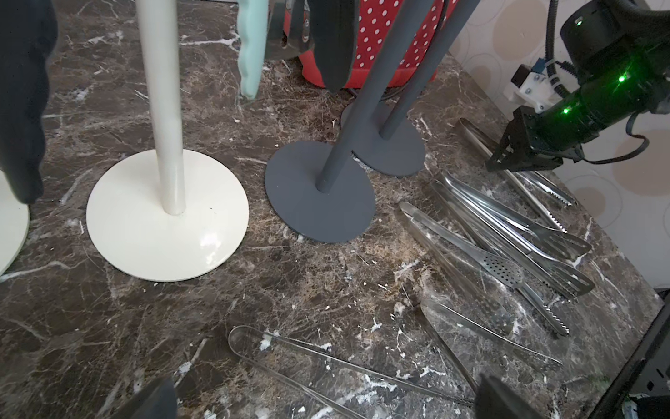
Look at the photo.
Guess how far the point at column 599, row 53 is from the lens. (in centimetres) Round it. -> 36 centimetres.
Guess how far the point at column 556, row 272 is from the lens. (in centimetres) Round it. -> 43 centimetres.
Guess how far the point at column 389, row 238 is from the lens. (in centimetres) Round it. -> 37 centimetres.
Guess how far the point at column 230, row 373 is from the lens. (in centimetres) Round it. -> 24 centimetres.
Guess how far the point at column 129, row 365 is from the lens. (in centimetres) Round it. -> 22 centimetres.
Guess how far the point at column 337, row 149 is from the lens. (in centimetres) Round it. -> 32 centimetres.
